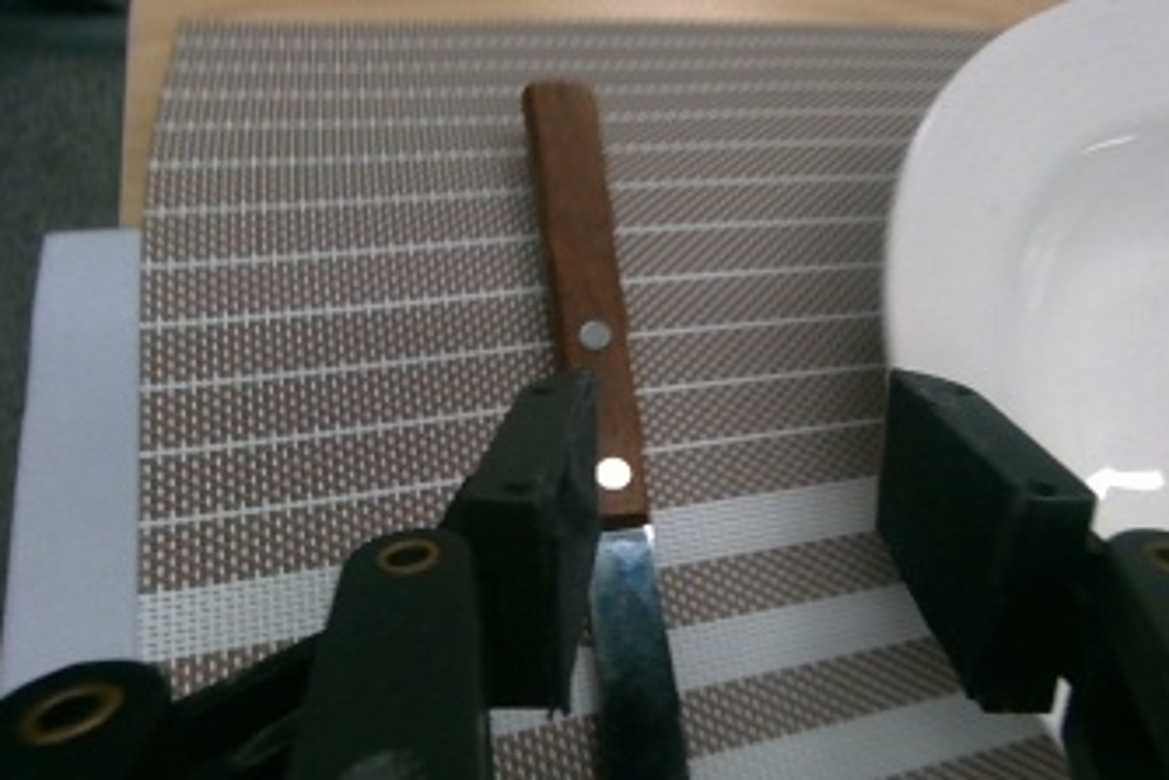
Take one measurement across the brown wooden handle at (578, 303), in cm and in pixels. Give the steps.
Physical size ≈ 1.4 cm
Edge pixels: (553, 307), (622, 298)
Size in pixels = √((622 − 553)² + (307 − 298)²) = 70 px
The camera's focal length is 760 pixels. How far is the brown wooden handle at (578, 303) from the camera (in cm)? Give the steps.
Distance = focal length × physical size ÷ size in pixels = 760 × 1.4 ÷ 70 = 15.2 cm
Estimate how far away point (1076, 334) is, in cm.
18.0
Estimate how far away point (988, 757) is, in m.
0.15
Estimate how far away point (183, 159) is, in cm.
16.2
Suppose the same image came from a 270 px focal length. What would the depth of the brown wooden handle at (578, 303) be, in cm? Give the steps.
Distance = focal length × physical size ÷ size in pixels = 270 × 1.4 ÷ 70 = 5.4 cm
